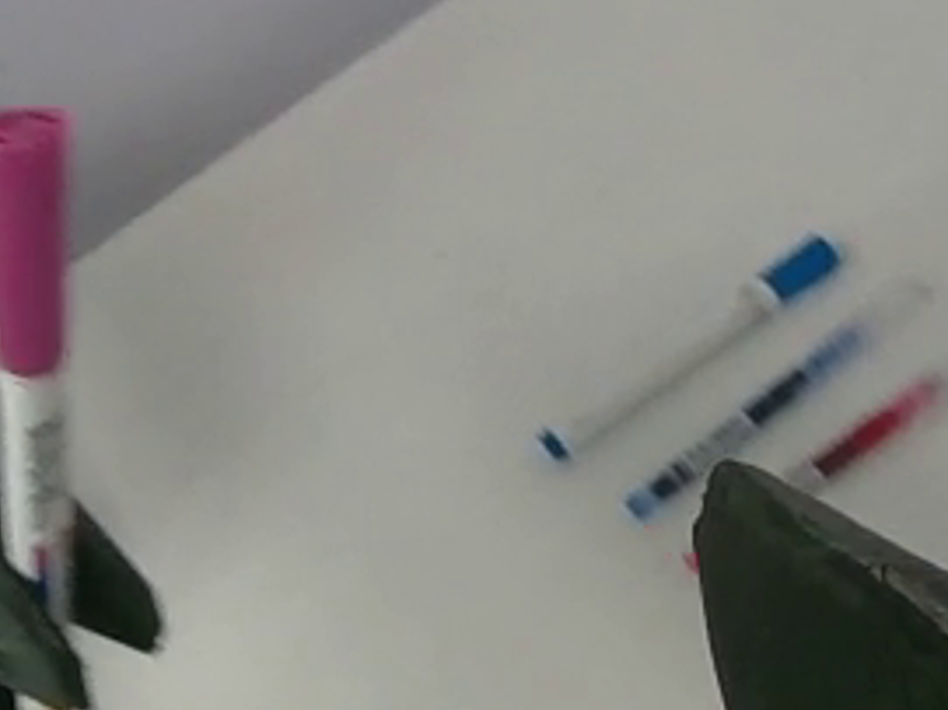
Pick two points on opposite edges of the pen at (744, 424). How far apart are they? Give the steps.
True size ≈ 14.8 cm
Opposite edges: (635, 512), (922, 283)
Size in the image = √((922 - 635)² + (512 - 283)²) = 367 px
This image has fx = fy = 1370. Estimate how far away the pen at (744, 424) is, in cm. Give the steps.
Distance from the camera = focal length × true size / size in the image = 1370 × 14.8 / 367 = 55.2 cm
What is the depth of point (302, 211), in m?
0.762
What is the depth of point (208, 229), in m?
0.794
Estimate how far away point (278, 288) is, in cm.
72.6
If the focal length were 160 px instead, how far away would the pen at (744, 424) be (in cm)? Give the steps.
Distance from the camera = focal length × true size / size in the image = 160 × 14.8 / 367 = 6.5 cm
